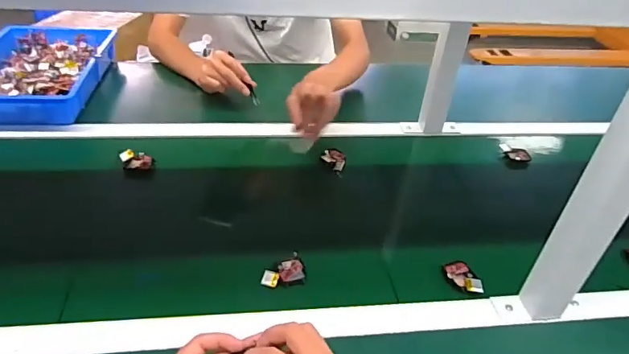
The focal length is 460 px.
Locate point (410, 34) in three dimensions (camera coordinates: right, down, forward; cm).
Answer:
(58.3, -86.6, 280.4)

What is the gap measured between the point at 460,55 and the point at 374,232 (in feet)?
2.11

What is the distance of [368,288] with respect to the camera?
0.63 meters

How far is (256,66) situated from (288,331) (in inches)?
35.69

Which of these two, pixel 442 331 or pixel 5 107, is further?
pixel 5 107

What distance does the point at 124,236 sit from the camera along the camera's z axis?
778 millimetres

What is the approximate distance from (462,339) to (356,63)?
1.975 ft

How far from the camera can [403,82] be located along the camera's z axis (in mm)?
1489

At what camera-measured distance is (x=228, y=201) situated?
52.67 inches

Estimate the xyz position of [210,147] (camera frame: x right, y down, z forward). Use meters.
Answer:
(-0.283, -0.080, 1.254)

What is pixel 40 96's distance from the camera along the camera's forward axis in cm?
83.7

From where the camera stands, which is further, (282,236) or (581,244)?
(282,236)

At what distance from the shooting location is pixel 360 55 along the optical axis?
0.99 metres

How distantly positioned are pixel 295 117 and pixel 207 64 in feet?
0.79

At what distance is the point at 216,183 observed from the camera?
1.31m

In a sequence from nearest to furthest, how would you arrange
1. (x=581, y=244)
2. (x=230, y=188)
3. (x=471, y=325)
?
(x=581, y=244) < (x=471, y=325) < (x=230, y=188)

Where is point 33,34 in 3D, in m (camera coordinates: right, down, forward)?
(-0.626, -0.318, 1.030)

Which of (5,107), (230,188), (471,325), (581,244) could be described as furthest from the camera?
(230,188)

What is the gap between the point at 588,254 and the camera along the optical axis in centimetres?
51.0

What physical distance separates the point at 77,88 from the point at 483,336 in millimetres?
768

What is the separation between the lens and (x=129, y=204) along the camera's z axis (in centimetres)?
77.5

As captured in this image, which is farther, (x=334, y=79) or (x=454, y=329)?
(x=334, y=79)

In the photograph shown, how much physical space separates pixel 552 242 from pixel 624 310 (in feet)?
0.51
